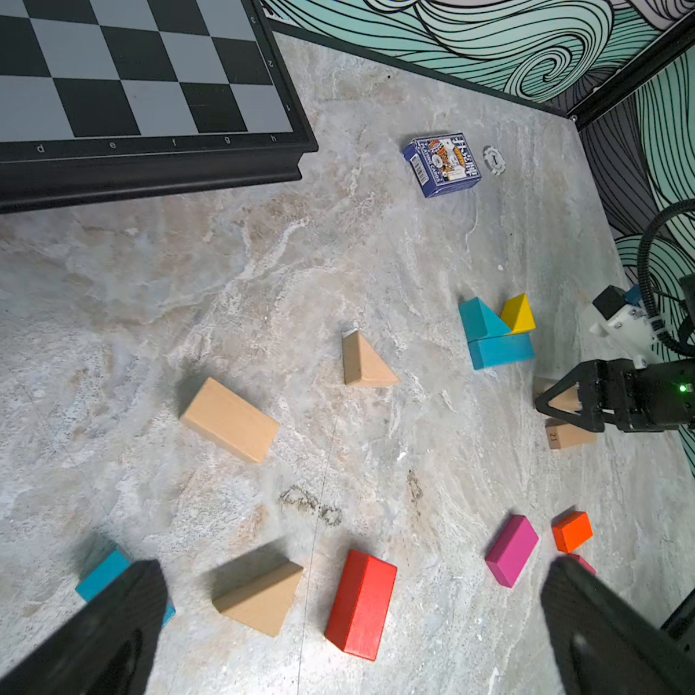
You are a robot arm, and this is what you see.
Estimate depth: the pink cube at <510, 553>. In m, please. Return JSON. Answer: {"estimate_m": 0.370}
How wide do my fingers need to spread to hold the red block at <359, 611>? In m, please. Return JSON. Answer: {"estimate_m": 0.038}
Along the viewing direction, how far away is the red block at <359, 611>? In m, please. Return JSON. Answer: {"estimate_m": 0.273}
